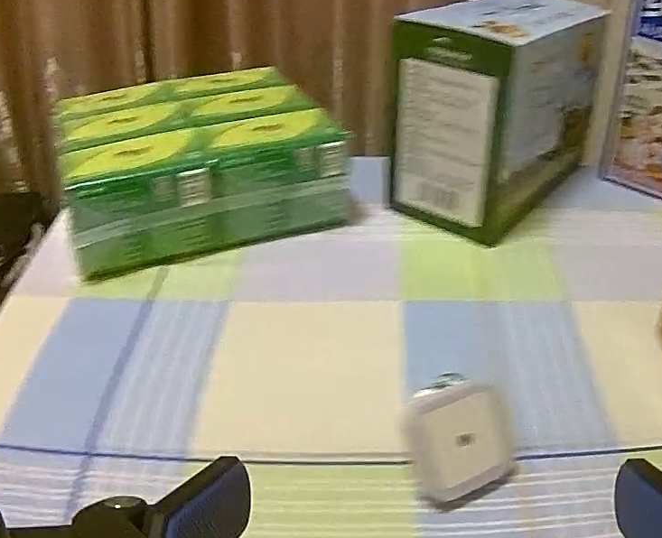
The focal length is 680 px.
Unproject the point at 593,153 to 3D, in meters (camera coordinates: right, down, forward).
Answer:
(0.325, -0.148, 0.791)

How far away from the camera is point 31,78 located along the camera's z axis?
5.107ft

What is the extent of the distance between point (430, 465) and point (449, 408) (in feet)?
0.12

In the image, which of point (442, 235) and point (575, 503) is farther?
point (442, 235)

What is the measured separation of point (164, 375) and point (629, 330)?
1.241 feet

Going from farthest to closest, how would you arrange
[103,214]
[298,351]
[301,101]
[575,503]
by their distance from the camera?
[301,101], [103,214], [298,351], [575,503]

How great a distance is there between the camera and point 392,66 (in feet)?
2.00

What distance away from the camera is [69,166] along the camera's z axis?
562mm

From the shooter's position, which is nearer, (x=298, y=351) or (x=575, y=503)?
(x=575, y=503)

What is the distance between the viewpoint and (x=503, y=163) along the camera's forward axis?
0.59 meters

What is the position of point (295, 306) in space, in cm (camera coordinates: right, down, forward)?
(-2.9, 3.1, 55.9)

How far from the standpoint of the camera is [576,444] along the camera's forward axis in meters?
0.43

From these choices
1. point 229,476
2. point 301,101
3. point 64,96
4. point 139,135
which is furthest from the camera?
point 64,96

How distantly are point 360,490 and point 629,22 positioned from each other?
57.4 centimetres

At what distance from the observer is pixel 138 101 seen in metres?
0.69

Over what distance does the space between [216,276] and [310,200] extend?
11.4 centimetres

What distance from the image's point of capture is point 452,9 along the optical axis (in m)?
0.62

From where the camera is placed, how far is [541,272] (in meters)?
0.60

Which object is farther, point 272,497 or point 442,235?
point 442,235

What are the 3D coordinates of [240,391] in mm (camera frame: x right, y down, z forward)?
(-66, 87, 478)

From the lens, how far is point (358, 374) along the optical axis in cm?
49.3

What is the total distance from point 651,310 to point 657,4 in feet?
1.12

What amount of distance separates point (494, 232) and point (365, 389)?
9.17 inches
